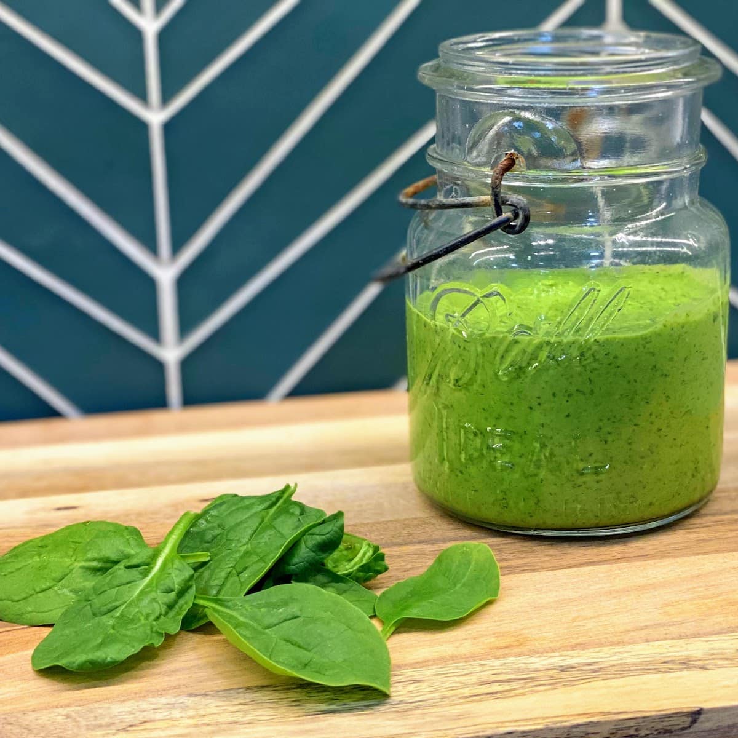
Check whether the distance from the camera to the metal clasp is below 200 mm.
A) No
B) Yes
A) No
Tell me the distance between the metal clasp near (441, 203) and the green pesto sauce near (569, 393).
A) 60 mm
B) 99 mm
C) 36 mm
A) 60 mm
Kindly provide the distance between the glass jar near (569, 291) and the surface at (194, 262).
A) 91 mm
B) 165 mm
B) 165 mm
the surface at (194, 262) or the surface at (260, 566) nearer to camera
A) the surface at (260, 566)
B) the surface at (194, 262)
A) the surface at (260, 566)
how far away is the green pesto sauce from the camera in this shot
A) 795 mm
B) 422 mm
B) 422 mm
What is the distance between the camera and the glass jar?
A) 423 mm
B) 129 mm
C) 234 mm
D) 766 mm
A) 423 mm
Q: distance between the surface at (45, 371) and the surface at (260, 566)?
A) 172 mm
B) 109 mm
A) 172 mm
which is deeper the surface at (727, 507) or the surface at (45, 371)
A) the surface at (727, 507)
B) the surface at (45, 371)
B) the surface at (45, 371)
